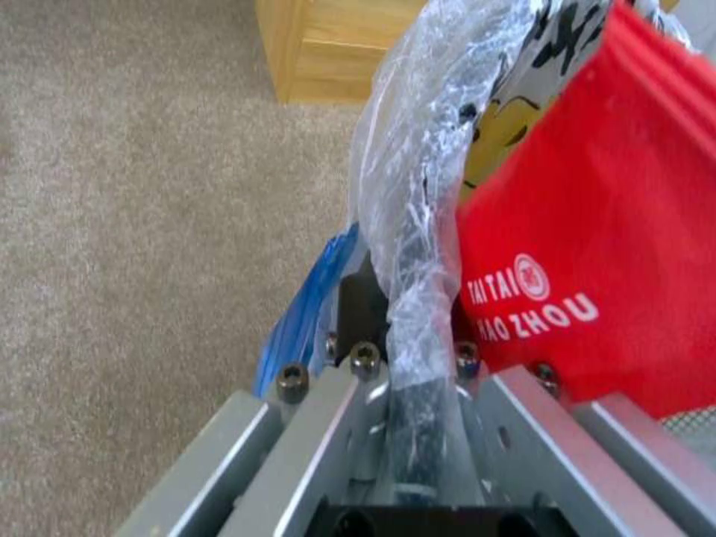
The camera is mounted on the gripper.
Tell me how far into the scene point column 152, row 111 sits, measured from the camera. [centimetres] Looks like 45.4 cm.
If I'm looking through this camera, how far away is point column 199, row 292 in centimetres? 39.1 cm from the camera.
camera distance: point column 208, row 201 less than point column 177, row 405? no
Give the depth of point column 446, row 45 relative to the camera. [centimetres] Maybe 10.5 cm.
From where this photo was taken, how far away is point column 60, row 293 in centimetres? Somewhere near 34.7 cm.
Find the depth of point column 169, row 239. [centimetres] I'd estimate 40.1 cm.
